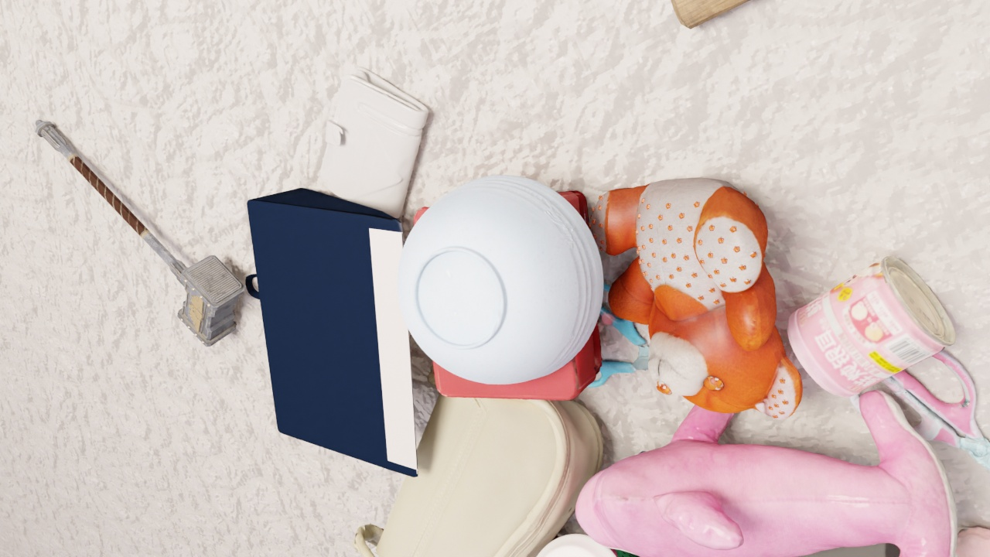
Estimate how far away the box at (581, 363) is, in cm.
56.3
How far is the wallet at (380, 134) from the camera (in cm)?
60.5
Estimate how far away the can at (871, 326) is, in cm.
46.5
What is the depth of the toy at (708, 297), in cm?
49.3
